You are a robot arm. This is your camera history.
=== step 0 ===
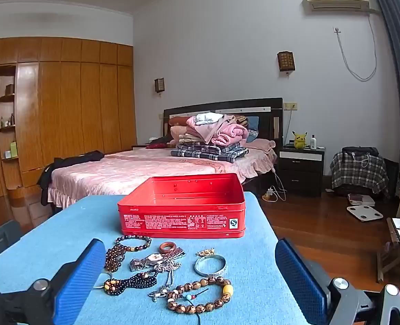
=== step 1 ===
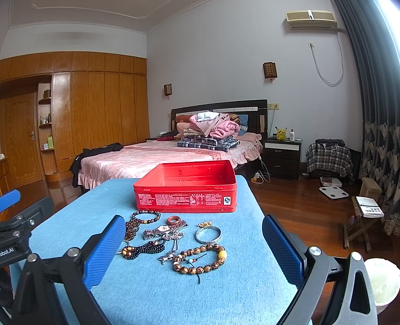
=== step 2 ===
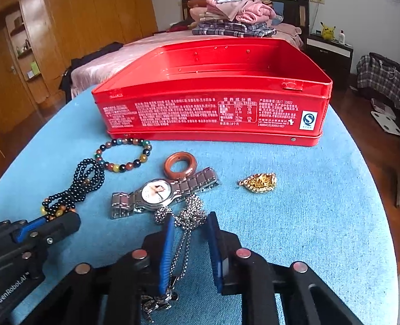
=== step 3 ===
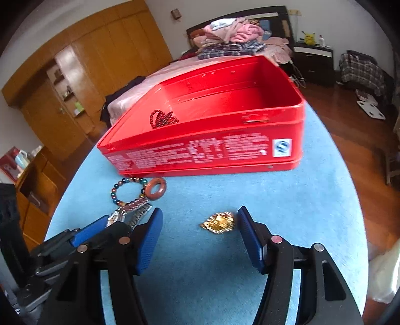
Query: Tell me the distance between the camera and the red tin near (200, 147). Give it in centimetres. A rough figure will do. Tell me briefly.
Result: The depth is 13 centimeters.
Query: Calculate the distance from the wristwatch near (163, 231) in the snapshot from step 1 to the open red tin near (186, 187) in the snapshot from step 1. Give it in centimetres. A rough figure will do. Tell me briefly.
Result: My estimate is 11 centimeters.
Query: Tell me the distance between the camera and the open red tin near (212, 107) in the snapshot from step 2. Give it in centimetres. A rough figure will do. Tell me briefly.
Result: Around 16 centimeters.
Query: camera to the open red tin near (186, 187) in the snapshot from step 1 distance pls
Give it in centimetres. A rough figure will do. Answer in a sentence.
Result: The open red tin near (186, 187) in the snapshot from step 1 sits about 37 centimeters away.
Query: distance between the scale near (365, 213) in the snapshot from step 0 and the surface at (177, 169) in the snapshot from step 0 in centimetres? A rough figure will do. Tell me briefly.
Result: 160 centimeters
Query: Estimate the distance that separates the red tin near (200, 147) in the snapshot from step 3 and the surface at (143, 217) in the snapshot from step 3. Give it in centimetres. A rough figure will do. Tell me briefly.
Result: Looks like 10 centimeters.
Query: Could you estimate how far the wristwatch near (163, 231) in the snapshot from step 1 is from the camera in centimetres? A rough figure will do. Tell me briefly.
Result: 30 centimeters.
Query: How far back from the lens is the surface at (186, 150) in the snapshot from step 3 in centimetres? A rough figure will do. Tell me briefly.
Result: Around 14 centimeters.
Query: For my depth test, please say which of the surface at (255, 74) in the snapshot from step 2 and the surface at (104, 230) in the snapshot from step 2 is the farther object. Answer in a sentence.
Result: The surface at (255, 74) in the snapshot from step 2 is the more distant one.
